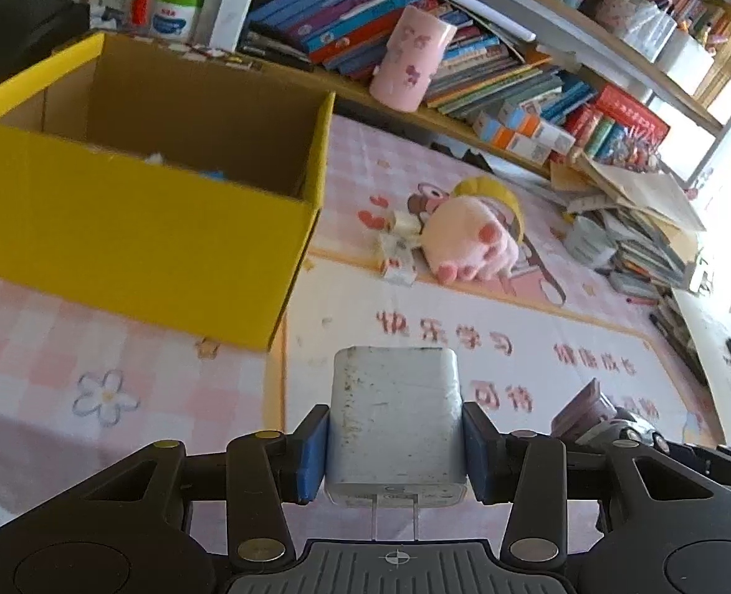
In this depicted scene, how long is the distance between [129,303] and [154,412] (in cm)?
7.3

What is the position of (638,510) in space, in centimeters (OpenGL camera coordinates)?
(4.4, -3.6, -6.1)

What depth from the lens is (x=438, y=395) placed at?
0.129 meters

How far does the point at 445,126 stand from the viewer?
73.5 cm

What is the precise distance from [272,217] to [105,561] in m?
0.197

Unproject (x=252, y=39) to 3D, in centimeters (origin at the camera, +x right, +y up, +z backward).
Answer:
(-18.2, 40.0, -63.4)

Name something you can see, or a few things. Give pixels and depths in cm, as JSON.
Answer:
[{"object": "yellow cardboard box", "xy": [143, 239], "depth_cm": 23.6}, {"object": "white plug-in charger", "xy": [396, 420], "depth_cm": 12.5}]

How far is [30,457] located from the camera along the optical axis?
191 mm

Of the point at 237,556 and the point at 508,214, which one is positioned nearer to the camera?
the point at 237,556

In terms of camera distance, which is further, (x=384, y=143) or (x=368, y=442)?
(x=384, y=143)

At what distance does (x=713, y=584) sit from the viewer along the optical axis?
4.1 centimetres

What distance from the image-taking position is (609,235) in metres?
0.664

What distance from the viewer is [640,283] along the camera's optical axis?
2.156 ft

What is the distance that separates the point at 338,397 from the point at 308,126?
33.0 cm

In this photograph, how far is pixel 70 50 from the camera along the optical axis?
11.14 inches

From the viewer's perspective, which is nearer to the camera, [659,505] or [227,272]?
[659,505]

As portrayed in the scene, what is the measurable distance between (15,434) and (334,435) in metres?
0.204

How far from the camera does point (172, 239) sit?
0.237 metres
